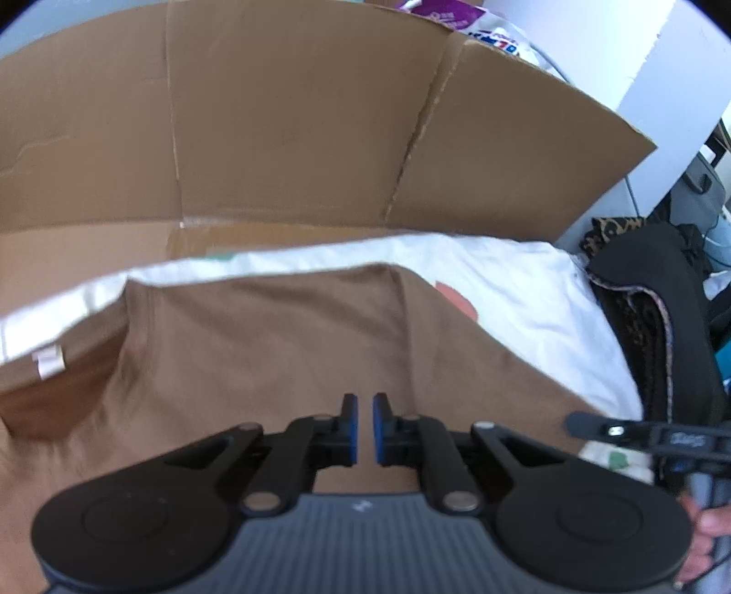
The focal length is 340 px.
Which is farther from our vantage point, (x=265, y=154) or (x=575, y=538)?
(x=265, y=154)

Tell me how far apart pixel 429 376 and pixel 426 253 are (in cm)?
12.6

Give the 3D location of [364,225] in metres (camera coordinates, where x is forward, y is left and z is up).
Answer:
(0.340, -0.001, 0.104)

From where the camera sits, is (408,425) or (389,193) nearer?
(408,425)

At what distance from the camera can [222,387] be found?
20.1cm

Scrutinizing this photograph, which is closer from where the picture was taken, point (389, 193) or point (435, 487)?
point (435, 487)

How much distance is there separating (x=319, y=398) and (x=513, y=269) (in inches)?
9.15

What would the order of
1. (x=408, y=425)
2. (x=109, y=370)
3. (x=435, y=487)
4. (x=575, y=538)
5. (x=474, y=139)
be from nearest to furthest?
(x=575, y=538)
(x=435, y=487)
(x=408, y=425)
(x=109, y=370)
(x=474, y=139)

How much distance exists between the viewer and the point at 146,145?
0.703ft

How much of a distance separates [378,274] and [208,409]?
165 millimetres

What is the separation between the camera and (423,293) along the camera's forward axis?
276 millimetres

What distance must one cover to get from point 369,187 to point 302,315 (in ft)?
0.472

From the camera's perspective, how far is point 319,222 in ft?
1.072

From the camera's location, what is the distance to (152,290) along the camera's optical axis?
0.200 m

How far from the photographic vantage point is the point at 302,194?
0.968ft

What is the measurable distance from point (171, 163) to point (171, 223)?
68 millimetres

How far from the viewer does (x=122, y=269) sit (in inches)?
9.80

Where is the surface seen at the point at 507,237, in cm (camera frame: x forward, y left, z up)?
(37.1, -17.3, 10.6)

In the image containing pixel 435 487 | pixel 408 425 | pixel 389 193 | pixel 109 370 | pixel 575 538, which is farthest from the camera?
pixel 389 193

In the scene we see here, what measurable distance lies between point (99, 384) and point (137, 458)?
5.7cm

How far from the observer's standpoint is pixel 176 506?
0.052m

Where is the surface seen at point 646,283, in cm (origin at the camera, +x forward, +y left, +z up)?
(24.3, -27.7, 4.2)

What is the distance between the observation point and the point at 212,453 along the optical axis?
79 millimetres
